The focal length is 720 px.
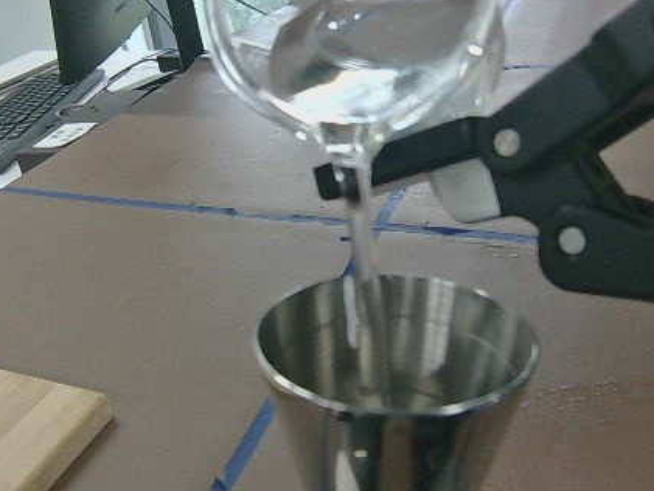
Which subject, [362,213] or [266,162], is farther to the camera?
[266,162]

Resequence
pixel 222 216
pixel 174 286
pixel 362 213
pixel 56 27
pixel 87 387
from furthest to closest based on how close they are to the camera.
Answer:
pixel 56 27 → pixel 222 216 → pixel 174 286 → pixel 87 387 → pixel 362 213

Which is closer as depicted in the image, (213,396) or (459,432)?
(459,432)

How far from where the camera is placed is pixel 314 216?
1.995ft

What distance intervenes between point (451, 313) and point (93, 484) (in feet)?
0.956

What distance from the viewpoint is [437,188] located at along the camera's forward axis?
0.144m

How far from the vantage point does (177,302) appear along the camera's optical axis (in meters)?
0.522

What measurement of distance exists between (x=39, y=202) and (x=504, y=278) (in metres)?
0.446

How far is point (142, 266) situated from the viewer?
570 mm

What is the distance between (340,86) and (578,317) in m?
0.369

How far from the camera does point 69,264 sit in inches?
23.01

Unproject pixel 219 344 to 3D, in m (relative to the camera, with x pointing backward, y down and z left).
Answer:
(-0.474, 0.064, 0.069)

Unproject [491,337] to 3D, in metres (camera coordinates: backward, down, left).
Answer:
(-0.154, 0.019, -0.035)

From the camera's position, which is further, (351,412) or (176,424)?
(176,424)

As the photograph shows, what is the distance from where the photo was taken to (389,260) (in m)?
0.539

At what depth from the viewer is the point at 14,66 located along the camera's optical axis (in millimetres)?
1523

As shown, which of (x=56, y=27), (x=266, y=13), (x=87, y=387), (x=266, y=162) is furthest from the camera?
(x=56, y=27)

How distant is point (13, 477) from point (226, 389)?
4.78 inches

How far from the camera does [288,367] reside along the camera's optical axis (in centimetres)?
15.0

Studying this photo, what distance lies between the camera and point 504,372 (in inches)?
5.84

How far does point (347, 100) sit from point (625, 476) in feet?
0.970

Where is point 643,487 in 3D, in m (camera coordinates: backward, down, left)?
(-0.346, 0.113, -0.149)

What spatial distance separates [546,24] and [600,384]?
2.481ft
